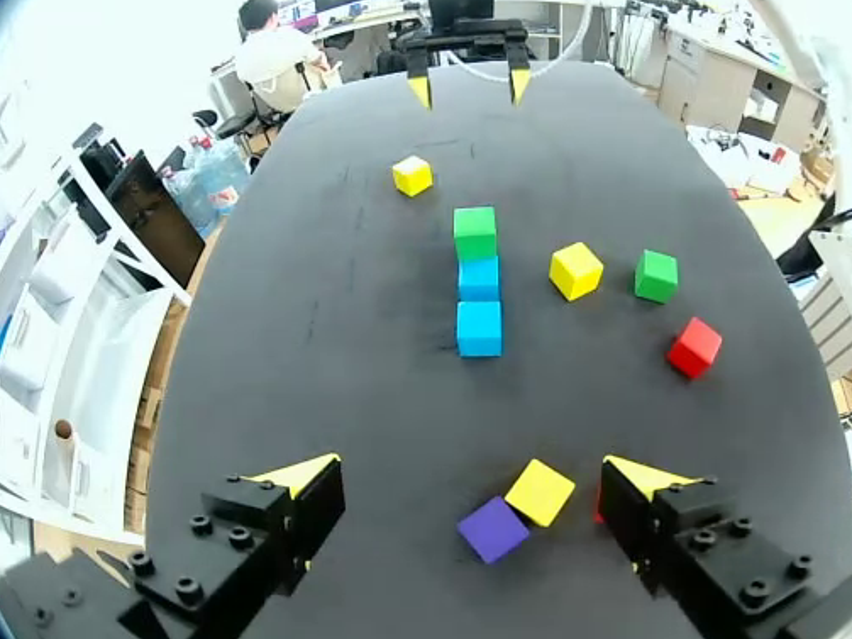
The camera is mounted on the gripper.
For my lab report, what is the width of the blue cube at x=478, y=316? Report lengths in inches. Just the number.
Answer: 1.1
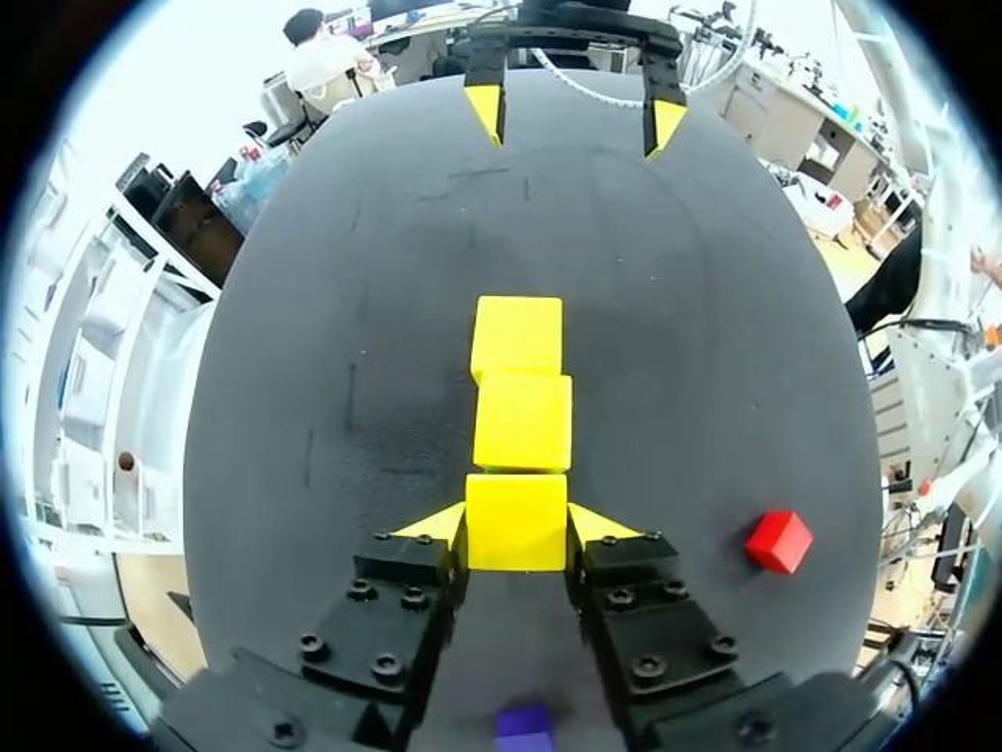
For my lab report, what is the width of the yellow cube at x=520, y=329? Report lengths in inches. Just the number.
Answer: 1.2
